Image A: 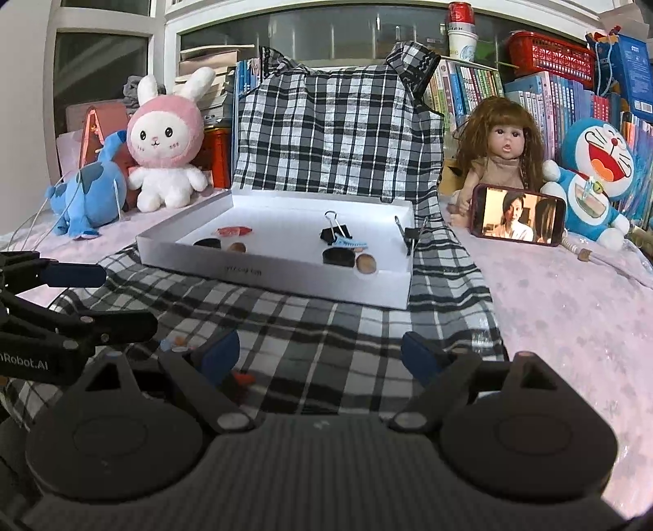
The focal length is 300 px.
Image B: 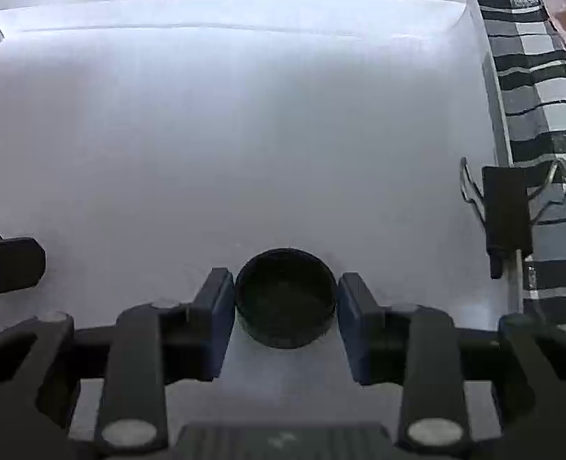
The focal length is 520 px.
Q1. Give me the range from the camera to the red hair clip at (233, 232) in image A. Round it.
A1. Depth: 39 centimetres.

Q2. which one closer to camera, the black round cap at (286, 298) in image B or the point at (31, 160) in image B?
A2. The black round cap at (286, 298) in image B, it seems.

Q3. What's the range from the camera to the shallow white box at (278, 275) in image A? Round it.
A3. 27 centimetres or so.

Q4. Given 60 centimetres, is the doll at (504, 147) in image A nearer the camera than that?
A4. Yes.

